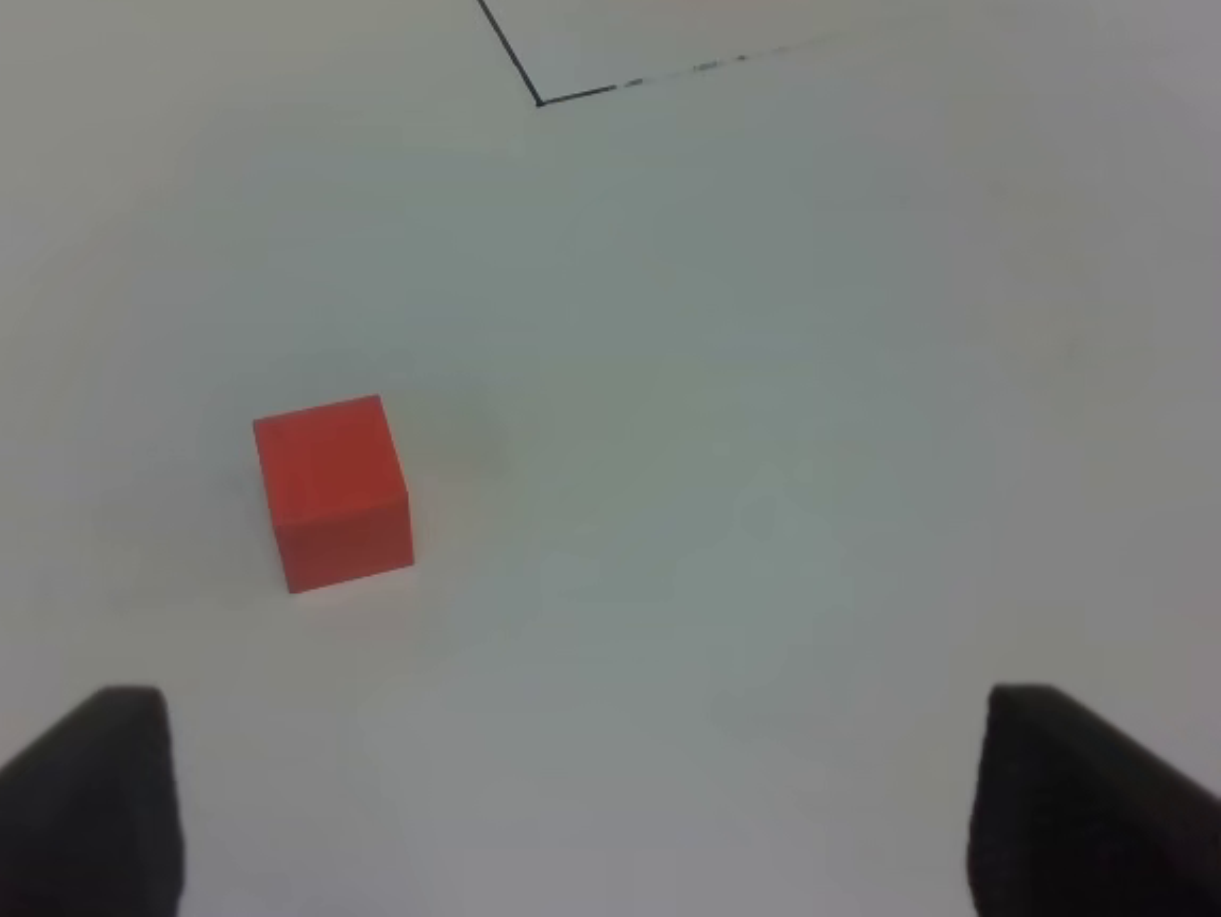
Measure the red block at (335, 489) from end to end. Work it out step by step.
Actual size ≈ 5.4 cm
Edge pixels: (317, 407), (355, 577)
Apparent size = √((355 - 317)² + (577 - 407)²) = 174 px
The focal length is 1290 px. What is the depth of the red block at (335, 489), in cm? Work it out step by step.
Depth = focal length · actual size / apparent size = 1290 · 5.4 / 174 = 40.0 cm
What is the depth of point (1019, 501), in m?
0.432
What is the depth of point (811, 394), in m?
0.457
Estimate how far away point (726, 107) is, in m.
0.548
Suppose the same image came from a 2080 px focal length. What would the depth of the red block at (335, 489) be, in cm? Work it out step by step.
Depth = focal length · actual size / apparent size = 2080 · 5.4 / 174 = 64.6 cm
